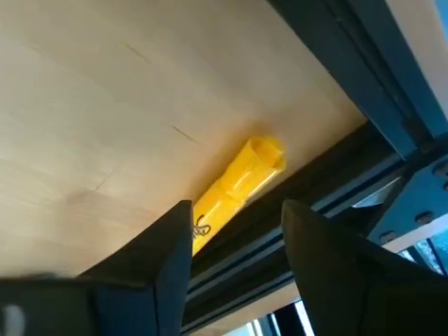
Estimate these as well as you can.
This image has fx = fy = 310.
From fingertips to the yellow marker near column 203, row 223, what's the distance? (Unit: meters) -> Approximately 0.030 m.
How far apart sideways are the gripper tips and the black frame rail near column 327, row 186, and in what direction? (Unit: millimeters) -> 44 mm right to line up with the black frame rail near column 327, row 186.
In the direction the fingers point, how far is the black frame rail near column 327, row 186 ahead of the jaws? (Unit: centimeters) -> That'd be 3.0 cm.
